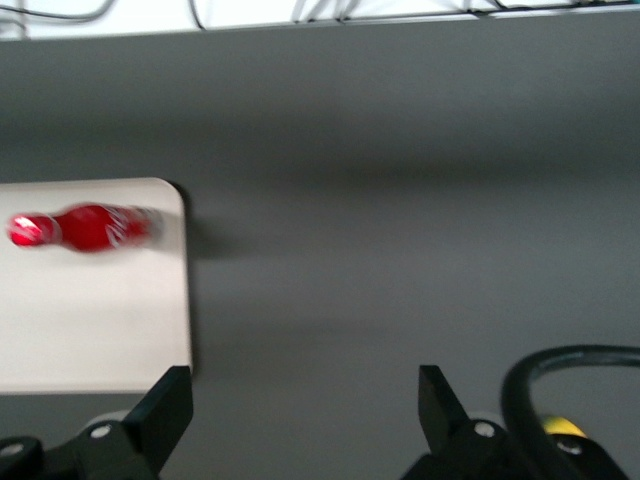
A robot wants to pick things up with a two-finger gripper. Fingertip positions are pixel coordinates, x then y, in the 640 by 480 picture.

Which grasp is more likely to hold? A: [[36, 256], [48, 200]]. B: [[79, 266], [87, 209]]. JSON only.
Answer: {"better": "A", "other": "slips"}

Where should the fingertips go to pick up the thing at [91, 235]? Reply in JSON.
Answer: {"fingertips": [[55, 267], [59, 193]]}

